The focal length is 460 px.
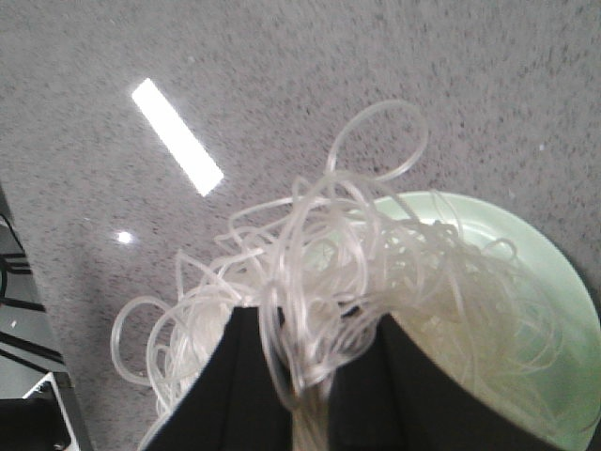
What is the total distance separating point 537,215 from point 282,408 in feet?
0.82

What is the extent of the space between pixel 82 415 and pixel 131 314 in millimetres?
85

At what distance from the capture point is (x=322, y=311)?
104mm

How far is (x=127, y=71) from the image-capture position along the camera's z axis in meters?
0.48

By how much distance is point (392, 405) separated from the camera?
0.08 meters

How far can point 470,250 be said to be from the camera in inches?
10.96

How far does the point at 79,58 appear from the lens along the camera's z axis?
1.690 feet

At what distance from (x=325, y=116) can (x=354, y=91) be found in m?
0.03

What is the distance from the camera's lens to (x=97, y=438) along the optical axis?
35.3 cm

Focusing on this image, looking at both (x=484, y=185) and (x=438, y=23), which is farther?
(x=438, y=23)

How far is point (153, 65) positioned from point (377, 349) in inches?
17.34

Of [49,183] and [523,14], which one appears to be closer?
[523,14]

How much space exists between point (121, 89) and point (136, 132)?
0.06 meters

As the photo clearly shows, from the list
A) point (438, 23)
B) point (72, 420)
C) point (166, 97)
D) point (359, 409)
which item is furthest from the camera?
point (72, 420)

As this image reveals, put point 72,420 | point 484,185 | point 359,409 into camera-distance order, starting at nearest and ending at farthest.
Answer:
point 359,409 → point 484,185 → point 72,420

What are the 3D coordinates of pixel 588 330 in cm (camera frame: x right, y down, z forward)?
(14.9, 5.9, 23.8)

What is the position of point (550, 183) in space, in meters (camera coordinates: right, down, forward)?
(0.153, -0.019, 0.282)

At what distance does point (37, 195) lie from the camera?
469 mm

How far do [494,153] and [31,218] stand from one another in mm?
424

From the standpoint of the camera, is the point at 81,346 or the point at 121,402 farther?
the point at 81,346

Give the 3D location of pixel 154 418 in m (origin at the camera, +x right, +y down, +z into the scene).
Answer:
(-0.104, 0.149, 0.340)

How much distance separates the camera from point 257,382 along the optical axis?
8.1 cm

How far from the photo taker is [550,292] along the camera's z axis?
0.840 feet
